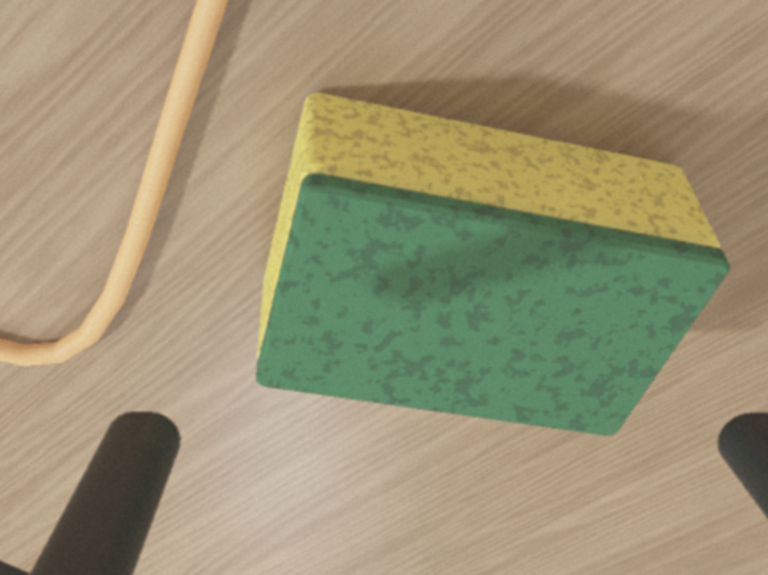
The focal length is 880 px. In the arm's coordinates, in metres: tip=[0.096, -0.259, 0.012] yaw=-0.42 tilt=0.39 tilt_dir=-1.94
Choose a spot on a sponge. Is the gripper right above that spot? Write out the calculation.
Sponge: pixel (477, 270)
Going straight down, the gripper lands at: (431, 293)
Offset right in the image ≈ 0.009 m
Offset up in the image ≈ 0.006 m
Image right, in the arm's axes = (cos(yaw), sin(yaw)) = (cos(-0.42), sin(-0.42)) = (0.913, -0.408)
Image up, in the arm's axes = (-sin(yaw), cos(yaw)) = (0.408, 0.913)
Move = offset right · image right + offset up · image up = 0.009 · (0.913, -0.408) + 0.006 · (0.408, 0.913) = (0.011, 0.002) m
New position = tip + move = (0.096, -0.259) + (0.011, 0.002) = (0.107, -0.257) m
Distance to move = √(0.011² + 0.002²) = 0.011 m
Lined up (within 0.02 m)? 0.011 < 0.02, so yes
